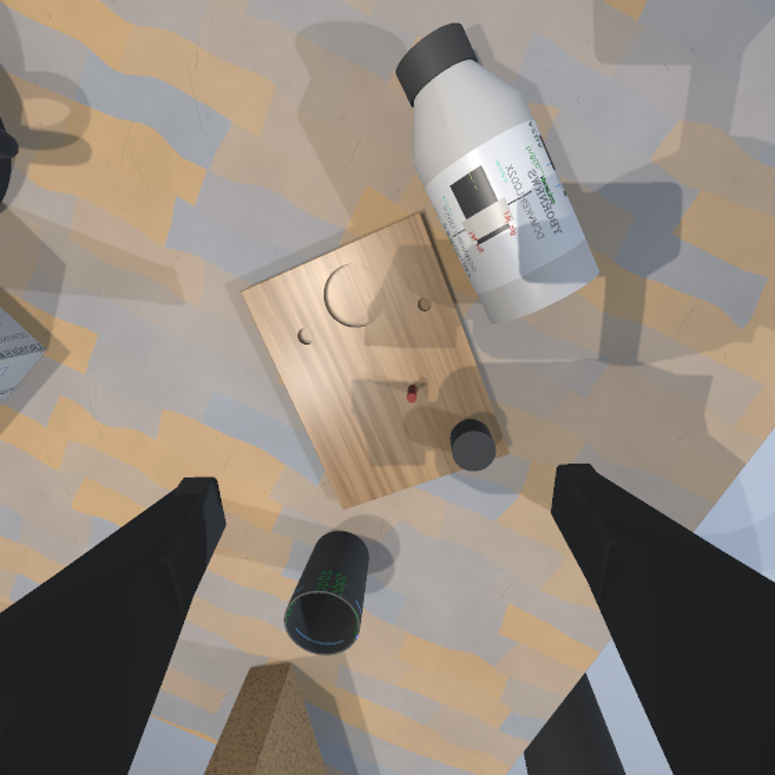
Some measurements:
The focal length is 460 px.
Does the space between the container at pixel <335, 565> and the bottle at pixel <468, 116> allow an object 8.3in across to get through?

no

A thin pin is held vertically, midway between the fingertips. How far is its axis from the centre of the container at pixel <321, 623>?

about 4.4in

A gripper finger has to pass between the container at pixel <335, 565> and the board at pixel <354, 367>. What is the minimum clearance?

about 0.7in

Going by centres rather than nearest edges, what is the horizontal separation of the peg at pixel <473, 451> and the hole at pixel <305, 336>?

about 3.9in

